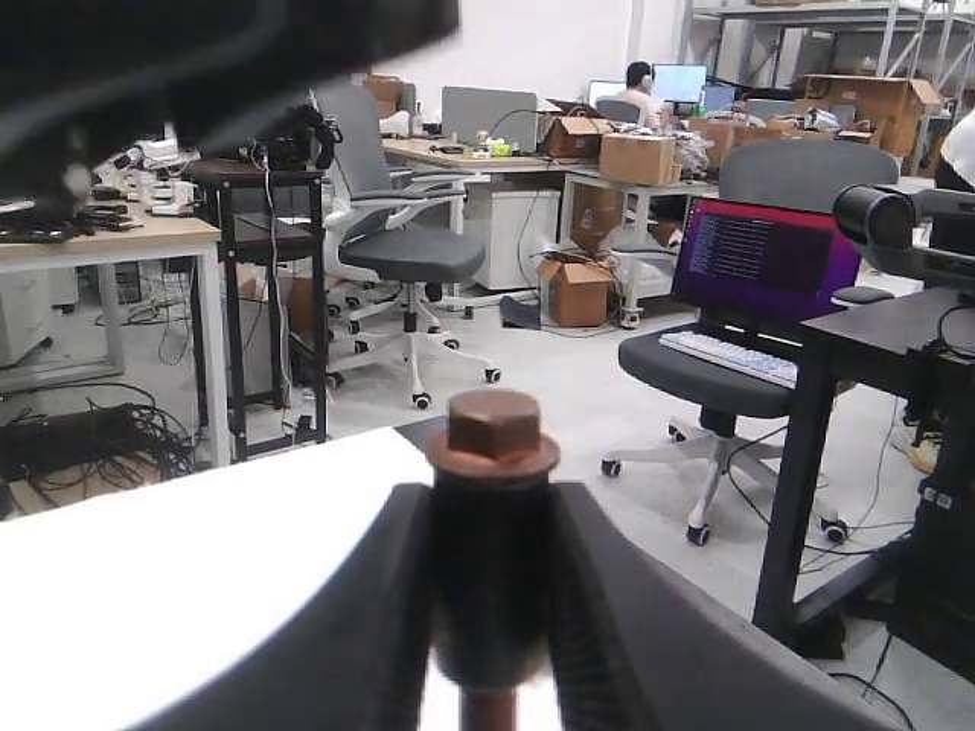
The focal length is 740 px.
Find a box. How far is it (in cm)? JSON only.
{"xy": [631, 159], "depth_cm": 314.9}
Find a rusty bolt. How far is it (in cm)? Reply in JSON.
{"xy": [492, 440], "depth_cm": 10.7}
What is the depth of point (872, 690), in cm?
142.0
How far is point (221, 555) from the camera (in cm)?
59.3
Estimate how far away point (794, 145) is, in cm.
200.5
